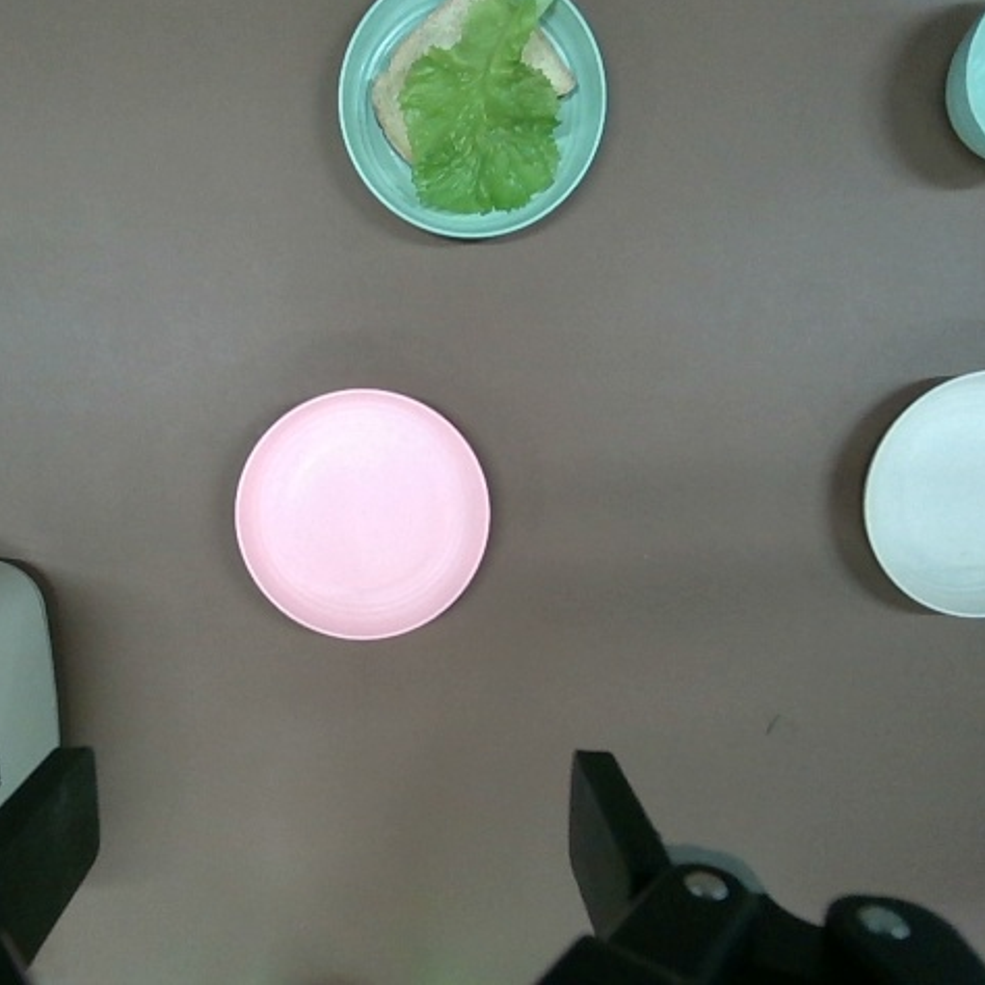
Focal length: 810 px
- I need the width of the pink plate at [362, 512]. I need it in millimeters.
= 201
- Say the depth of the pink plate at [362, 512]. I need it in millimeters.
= 652
